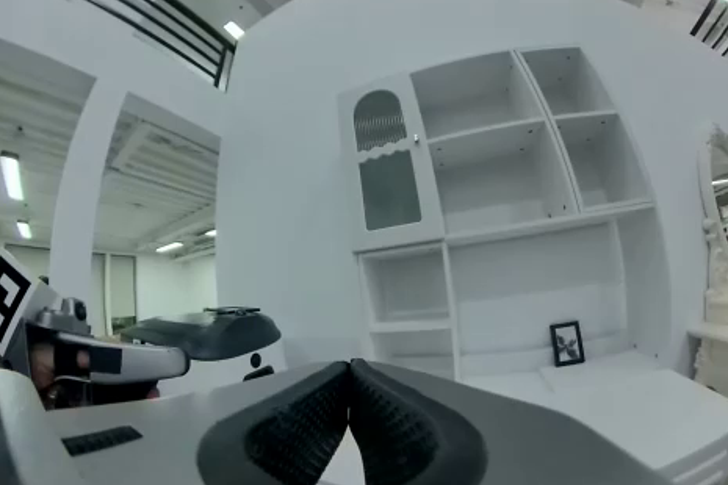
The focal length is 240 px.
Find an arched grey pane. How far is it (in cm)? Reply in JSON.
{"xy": [379, 121], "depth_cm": 82.8}
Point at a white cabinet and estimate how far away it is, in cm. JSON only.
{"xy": [503, 202], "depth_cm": 84.8}
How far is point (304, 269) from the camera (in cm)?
121.2
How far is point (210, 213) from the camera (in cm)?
354.7
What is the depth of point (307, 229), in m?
1.231
